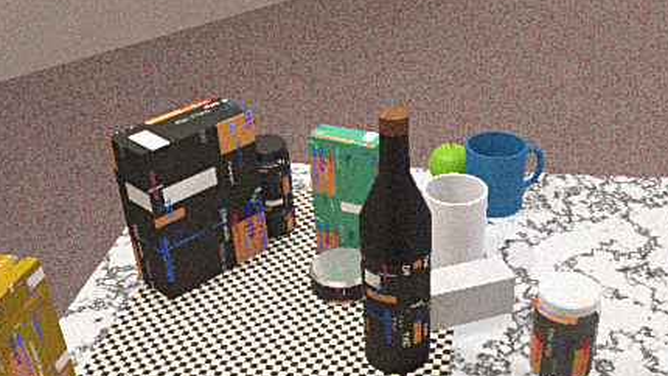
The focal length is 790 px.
Give me the depth of the box @ <190, 194>.
around 38.7 inches

Give an estimate of the distance between the jar @ <564, 327> and the surface at <572, 188>.
around 18.1 inches

For the jar @ <564, 327> and the surface at <288, 202>, whose distance to the camera is larger?
the surface at <288, 202>

